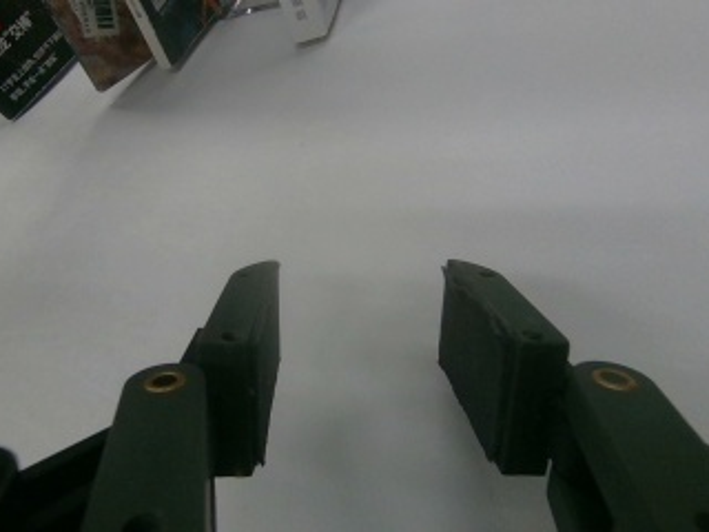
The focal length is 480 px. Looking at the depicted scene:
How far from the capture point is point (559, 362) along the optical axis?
0.07m

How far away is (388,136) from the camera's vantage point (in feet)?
0.57

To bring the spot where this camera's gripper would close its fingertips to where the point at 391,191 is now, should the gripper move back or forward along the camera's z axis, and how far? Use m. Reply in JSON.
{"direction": "forward", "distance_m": 0.044}

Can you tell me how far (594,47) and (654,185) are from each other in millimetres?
67

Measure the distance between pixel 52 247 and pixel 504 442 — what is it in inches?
7.56

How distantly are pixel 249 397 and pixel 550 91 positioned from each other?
0.14 m

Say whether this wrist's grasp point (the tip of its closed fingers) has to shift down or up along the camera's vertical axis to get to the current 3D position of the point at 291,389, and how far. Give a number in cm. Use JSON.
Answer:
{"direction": "down", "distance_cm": 2.5}

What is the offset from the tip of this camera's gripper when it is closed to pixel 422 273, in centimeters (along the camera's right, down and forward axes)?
(1.8, -0.5, 2.2)

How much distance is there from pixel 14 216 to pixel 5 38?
0.13 meters

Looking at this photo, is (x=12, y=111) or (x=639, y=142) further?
(x=12, y=111)

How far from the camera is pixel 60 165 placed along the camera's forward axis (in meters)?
0.23

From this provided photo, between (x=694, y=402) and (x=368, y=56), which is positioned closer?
(x=694, y=402)

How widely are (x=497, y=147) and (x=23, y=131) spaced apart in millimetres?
267

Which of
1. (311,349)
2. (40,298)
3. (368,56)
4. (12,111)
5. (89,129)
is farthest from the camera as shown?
(12,111)

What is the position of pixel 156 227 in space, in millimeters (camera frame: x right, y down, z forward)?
(-76, -15, 180)

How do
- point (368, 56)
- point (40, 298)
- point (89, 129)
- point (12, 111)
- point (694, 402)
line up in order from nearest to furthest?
1. point (694, 402)
2. point (40, 298)
3. point (368, 56)
4. point (89, 129)
5. point (12, 111)

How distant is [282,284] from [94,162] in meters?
0.14

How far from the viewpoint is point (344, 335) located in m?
0.13

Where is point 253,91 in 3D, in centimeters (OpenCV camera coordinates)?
(-4.7, -8.0, 21.9)

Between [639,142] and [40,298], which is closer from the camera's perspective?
[639,142]

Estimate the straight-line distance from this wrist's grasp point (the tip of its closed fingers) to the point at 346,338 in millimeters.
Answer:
21

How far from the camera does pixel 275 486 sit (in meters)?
0.11

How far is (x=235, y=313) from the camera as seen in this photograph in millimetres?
79

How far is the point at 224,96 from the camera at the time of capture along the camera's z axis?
22.5cm

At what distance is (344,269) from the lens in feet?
0.47

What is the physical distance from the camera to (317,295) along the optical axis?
0.458ft

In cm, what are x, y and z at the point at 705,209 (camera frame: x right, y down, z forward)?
(8.5, -1.4, 12.3)
